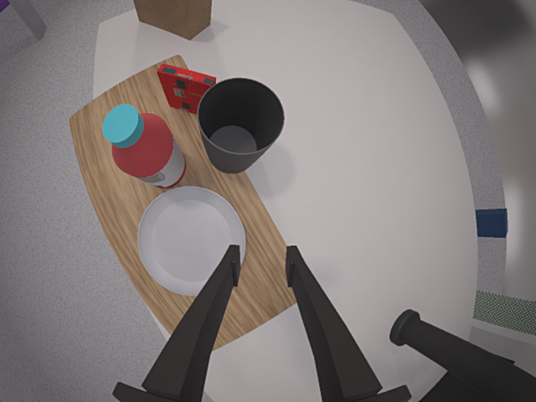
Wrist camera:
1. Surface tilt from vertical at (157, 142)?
29 deg
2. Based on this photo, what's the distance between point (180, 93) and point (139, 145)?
12 cm
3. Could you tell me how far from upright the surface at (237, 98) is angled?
2 deg
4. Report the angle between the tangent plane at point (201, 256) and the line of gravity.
90 deg
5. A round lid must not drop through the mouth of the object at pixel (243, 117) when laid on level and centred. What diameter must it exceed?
8 cm
